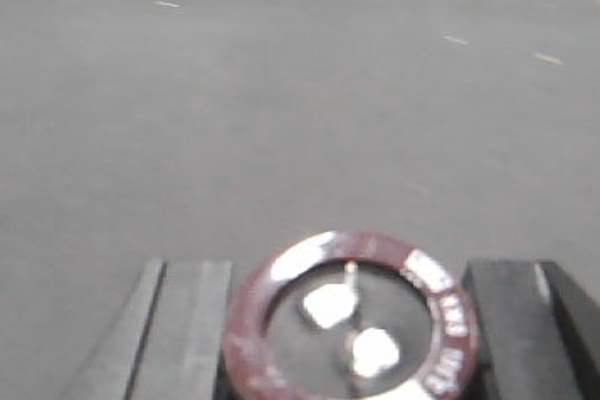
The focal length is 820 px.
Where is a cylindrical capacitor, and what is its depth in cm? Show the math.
Location: (352, 333)
Endpoints: (229, 378), (469, 378)
Apparent size = 469 - 229 = 240 px
True size ≈ 2.7 cm
Depth = focal length * true size / apparent size = 820 * 2.7 / 240 = 9.2 cm
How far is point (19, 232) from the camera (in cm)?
59.9
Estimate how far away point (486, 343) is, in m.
0.10
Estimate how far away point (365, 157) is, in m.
0.69
